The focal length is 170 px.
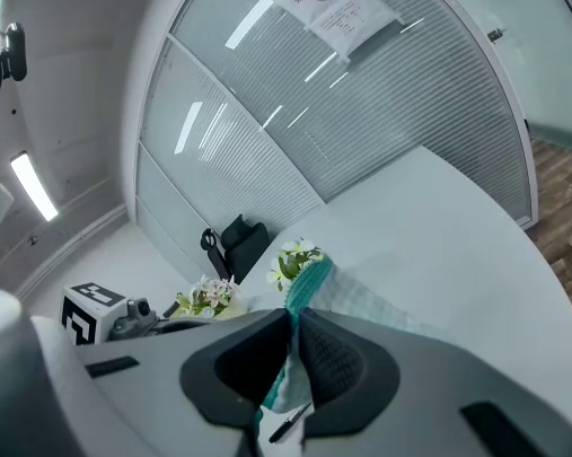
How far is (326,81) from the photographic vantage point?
61.7 centimetres

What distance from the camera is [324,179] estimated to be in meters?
0.893

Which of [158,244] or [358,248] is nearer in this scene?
[358,248]

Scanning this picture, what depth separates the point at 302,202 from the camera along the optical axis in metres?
1.015

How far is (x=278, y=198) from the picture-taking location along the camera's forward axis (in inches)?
42.31

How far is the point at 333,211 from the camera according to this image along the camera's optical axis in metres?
0.757

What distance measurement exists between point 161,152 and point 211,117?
791mm

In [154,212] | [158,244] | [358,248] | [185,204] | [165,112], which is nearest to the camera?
[358,248]

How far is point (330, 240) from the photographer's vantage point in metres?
0.559

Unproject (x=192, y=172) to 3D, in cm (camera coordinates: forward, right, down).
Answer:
(128.7, -78.3, -46.6)

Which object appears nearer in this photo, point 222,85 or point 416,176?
point 416,176

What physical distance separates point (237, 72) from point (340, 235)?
1011mm

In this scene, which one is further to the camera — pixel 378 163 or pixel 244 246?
pixel 244 246

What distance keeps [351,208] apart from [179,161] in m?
1.428

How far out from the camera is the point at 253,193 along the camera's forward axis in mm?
1139

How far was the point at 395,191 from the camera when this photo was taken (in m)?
0.482

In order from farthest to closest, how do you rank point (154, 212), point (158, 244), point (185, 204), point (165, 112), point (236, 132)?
1. point (158, 244)
2. point (154, 212)
3. point (185, 204)
4. point (165, 112)
5. point (236, 132)

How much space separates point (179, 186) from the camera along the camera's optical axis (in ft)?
4.832

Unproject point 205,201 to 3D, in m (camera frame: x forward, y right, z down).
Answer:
(1.411, -0.702, -0.234)

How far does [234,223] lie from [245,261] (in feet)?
0.975

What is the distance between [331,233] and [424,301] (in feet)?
1.378

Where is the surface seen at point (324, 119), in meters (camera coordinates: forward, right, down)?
(0.721, 0.181, -0.526)

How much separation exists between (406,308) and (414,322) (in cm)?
2.6
